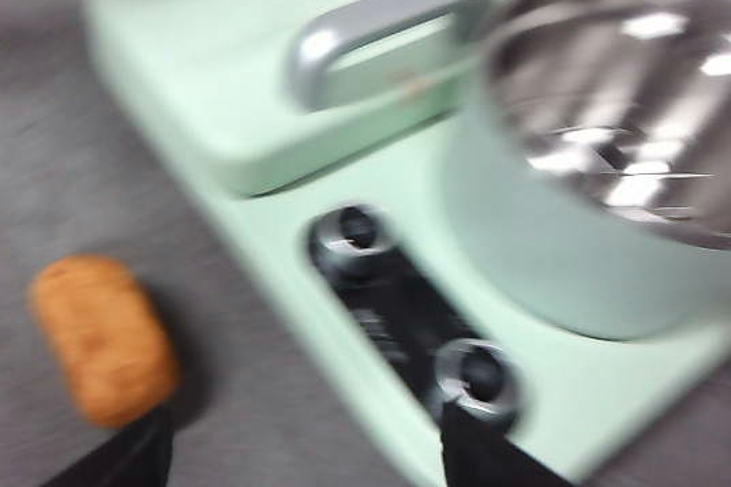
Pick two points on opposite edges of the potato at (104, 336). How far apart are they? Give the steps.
Real span: about 4.7 cm
Endpoints: (58, 357), (155, 314)
Span in the image = sqrt((155 - 58)^2 + (357 - 314)^2) = 106 px
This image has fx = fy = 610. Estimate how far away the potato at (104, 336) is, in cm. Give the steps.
Depth = focal length * real span / span in the image = 610 * 4.7 / 106 = 27.0 cm
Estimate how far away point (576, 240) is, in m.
0.249
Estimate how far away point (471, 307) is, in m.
0.297
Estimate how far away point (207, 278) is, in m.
0.355
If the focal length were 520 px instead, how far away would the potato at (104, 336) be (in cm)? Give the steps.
Depth = focal length * real span / span in the image = 520 * 4.7 / 106 = 23.1 cm
